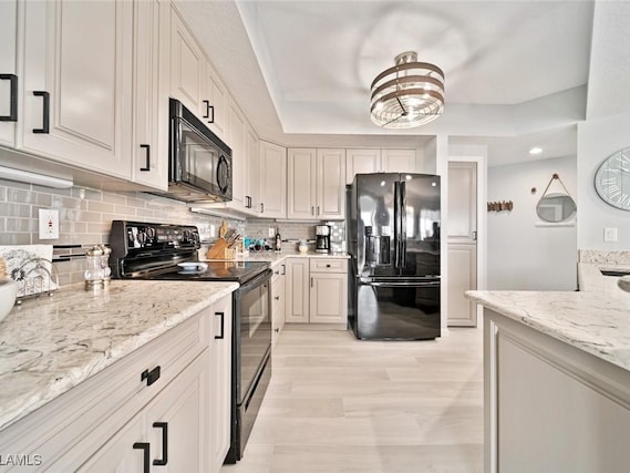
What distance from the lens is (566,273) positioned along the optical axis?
3857 mm

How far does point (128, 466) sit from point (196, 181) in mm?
1248

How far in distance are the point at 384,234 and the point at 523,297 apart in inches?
74.2

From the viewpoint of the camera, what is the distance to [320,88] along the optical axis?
2740 mm

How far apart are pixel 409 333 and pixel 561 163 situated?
340 centimetres

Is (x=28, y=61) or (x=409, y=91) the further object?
(x=409, y=91)

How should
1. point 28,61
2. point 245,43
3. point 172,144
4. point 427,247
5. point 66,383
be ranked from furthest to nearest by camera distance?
point 427,247 → point 245,43 → point 172,144 → point 28,61 → point 66,383

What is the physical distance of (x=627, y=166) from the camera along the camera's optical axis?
238 cm

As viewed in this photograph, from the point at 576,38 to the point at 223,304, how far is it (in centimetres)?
309

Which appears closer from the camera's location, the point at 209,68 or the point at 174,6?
the point at 174,6

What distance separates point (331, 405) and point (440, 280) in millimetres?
1796

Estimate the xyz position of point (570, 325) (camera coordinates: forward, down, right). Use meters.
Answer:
(0.71, 0.24, 0.68)

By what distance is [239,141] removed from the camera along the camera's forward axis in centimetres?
249

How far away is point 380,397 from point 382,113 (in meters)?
2.12

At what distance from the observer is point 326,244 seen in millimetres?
3672

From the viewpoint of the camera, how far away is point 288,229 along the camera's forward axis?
380 centimetres

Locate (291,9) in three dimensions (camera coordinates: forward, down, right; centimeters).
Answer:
(182, -151, -15)

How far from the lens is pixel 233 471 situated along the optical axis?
4.31 feet

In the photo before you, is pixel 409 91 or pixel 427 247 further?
pixel 427 247

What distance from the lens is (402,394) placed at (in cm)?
190

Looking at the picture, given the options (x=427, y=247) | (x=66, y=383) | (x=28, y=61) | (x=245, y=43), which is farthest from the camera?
(x=427, y=247)

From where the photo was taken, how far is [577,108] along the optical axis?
103 inches

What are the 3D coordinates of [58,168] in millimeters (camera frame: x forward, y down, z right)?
(928, -227, -863)
